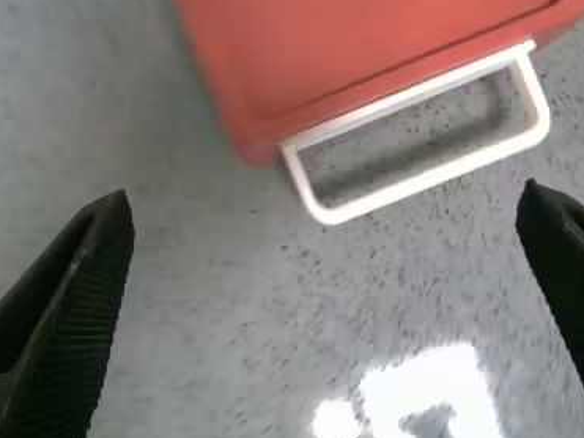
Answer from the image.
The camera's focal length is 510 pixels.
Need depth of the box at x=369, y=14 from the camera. 25.5 cm
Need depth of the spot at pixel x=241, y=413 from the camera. 32.9 cm
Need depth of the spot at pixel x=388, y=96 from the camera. 26.4 cm
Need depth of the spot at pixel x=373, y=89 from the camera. 25.0 cm
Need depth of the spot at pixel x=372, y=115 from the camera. 28.2 cm
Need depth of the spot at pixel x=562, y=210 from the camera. 10.1 cm
